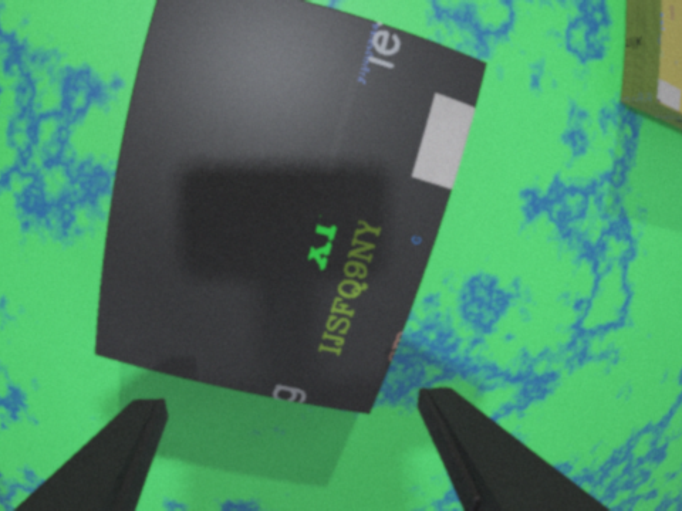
(1) How far away does the point at (199,389) sit from the point where this was shot in centimetres? Number only.
Solution: 17.7
(2) Find how much deeper the point at (301,418) is than the point at (49,57) in this image. Measure in centimetres. Number only.
Solution: 6.0
(3) From the viewpoint of this shot, is the box at (279,196) under 8 cm away? Reply YES or NO.
Solution: NO
